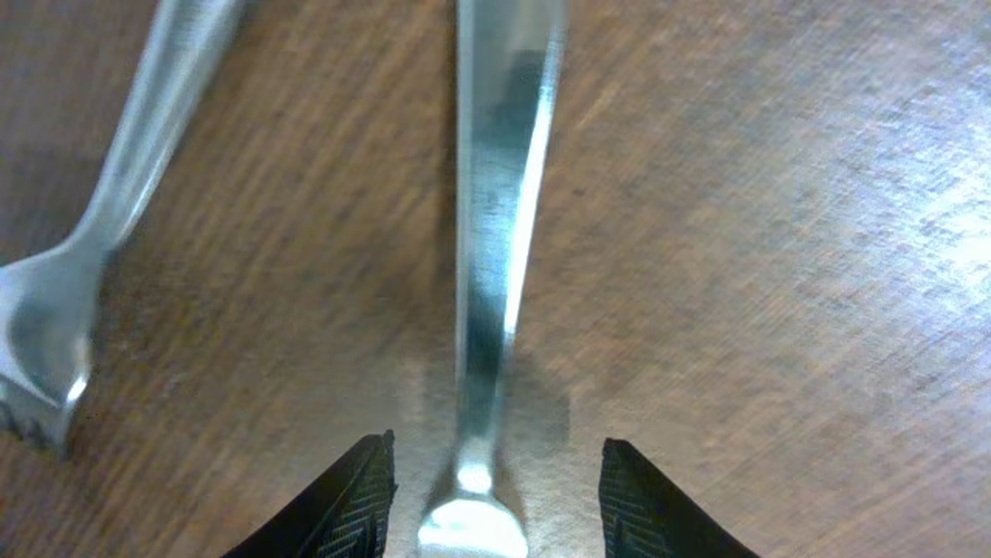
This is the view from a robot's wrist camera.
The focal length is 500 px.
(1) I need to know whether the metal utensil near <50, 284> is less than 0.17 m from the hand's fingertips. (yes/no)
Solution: yes
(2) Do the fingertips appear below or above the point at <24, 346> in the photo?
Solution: below
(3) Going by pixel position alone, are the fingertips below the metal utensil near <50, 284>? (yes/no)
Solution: yes
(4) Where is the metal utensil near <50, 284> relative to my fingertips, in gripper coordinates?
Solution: left 0.094 m, up 0.025 m and forward 0.024 m
